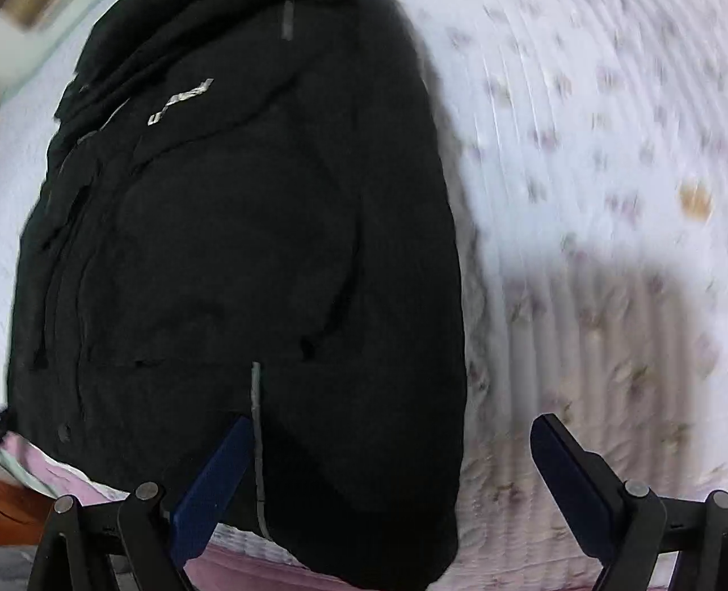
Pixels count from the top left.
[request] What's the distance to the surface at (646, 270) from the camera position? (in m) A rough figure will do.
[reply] about 0.13 m
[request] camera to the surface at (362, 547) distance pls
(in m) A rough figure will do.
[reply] about 0.13 m
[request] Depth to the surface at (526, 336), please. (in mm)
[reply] about 145 mm
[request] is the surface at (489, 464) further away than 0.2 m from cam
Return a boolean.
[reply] false
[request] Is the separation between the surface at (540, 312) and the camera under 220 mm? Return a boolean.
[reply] true
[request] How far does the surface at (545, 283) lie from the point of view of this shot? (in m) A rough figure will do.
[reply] about 0.15 m
